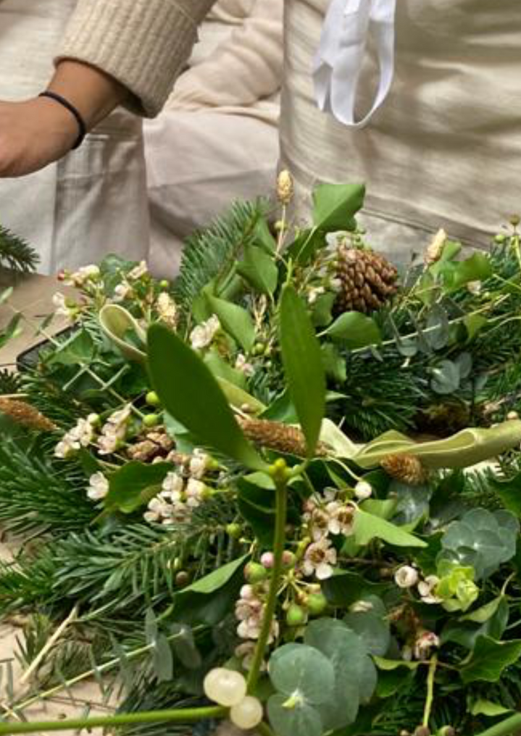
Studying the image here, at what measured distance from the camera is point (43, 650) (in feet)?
1.97

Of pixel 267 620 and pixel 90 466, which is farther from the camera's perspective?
pixel 90 466

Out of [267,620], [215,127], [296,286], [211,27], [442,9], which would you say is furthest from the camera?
[211,27]

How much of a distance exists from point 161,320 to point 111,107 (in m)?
0.39

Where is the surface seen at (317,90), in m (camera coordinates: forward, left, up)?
(0.95, -0.04, 0.19)

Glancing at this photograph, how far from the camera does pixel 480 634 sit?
548 millimetres

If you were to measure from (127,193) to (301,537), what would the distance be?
2.20 feet

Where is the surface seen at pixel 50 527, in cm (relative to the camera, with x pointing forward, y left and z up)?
(68, 10, -7)

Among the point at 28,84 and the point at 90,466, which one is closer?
the point at 90,466

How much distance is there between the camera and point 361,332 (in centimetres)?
67

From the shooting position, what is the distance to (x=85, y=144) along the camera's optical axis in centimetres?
113

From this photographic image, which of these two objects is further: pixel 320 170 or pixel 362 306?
pixel 320 170

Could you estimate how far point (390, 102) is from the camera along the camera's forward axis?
964mm

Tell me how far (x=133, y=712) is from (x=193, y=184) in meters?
1.25

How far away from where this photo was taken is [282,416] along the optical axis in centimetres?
60

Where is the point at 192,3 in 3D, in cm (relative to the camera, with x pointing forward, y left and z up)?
(104, 5, 27)

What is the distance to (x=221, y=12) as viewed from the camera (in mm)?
2329

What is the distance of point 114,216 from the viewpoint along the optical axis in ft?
3.86

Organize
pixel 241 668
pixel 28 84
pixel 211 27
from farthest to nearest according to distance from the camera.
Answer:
pixel 211 27 → pixel 28 84 → pixel 241 668

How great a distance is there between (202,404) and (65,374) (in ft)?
1.19

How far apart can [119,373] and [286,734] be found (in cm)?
25

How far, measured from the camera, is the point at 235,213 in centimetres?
79

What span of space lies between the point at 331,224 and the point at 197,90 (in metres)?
1.44
